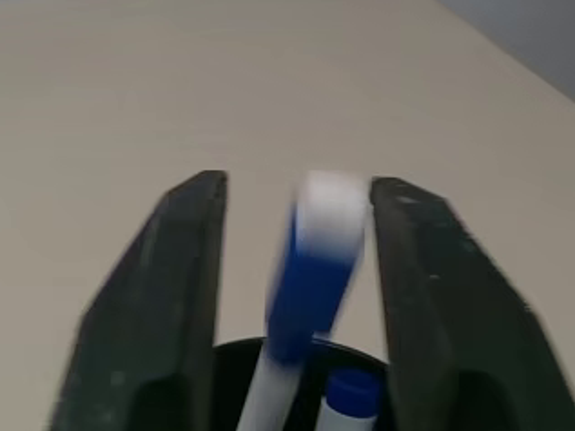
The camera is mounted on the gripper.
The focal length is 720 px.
Need depth of the spot at (193, 337) from the camera.
a. 0.087 m
b. 0.029 m
c. 0.150 m
d. 0.050 m

a.

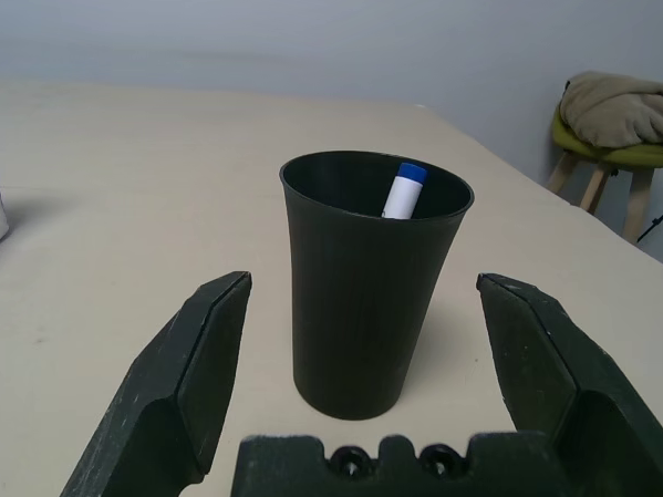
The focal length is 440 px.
Need depth of the marker pen near (404, 189) from the camera.
a. 1.780 m
b. 0.430 m
c. 0.212 m
d. 0.875 m

c.

